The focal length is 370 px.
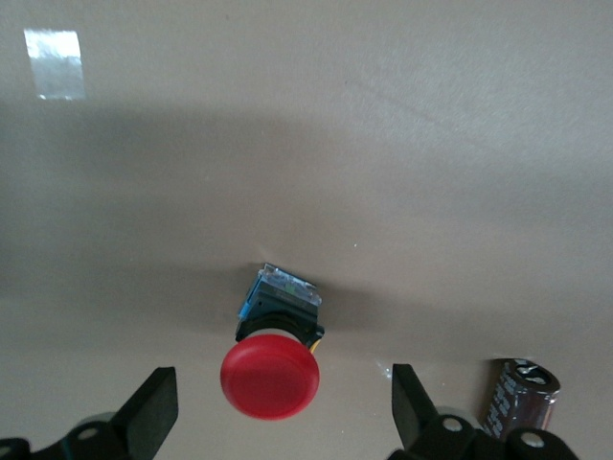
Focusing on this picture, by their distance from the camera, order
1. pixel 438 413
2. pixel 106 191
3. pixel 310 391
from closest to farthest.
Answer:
pixel 438 413
pixel 310 391
pixel 106 191

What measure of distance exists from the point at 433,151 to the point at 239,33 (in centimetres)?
11.2

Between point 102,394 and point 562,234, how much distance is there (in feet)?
0.96

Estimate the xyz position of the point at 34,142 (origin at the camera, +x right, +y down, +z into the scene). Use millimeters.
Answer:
(-140, -47, 187)

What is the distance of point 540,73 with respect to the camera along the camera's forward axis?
182 millimetres

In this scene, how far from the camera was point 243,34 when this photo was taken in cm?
17.4

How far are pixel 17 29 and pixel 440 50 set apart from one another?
0.20 metres

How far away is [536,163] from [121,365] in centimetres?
26.5

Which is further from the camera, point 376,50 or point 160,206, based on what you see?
point 160,206

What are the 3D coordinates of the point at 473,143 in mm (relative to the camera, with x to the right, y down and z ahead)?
(85, -47, 191)

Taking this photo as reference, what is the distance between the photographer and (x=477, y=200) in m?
0.20

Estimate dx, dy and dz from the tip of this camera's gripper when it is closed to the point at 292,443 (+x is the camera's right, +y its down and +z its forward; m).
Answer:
(-0.001, 0.077, 0.082)

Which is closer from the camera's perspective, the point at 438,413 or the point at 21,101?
the point at 438,413

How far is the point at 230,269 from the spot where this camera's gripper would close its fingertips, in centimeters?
7.0

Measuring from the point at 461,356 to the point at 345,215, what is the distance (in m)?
0.12

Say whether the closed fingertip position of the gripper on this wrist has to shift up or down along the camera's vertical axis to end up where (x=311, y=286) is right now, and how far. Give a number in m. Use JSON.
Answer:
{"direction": "up", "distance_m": 0.033}

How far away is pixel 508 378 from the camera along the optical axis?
8.67 inches

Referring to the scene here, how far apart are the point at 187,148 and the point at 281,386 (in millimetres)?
124

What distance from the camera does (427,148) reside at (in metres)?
0.19

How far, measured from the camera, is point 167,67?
178mm

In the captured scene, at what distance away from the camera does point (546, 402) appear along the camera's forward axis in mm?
210

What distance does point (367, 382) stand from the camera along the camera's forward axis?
0.764 ft

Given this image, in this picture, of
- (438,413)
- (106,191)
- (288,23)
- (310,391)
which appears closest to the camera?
(438,413)

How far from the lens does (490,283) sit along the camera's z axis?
214 millimetres

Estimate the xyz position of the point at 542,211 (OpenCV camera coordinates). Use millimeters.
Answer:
(128, -13, 202)

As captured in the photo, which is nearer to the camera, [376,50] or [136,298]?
[376,50]

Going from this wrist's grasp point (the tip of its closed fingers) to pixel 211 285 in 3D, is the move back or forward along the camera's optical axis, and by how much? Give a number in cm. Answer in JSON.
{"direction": "forward", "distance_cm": 4.7}
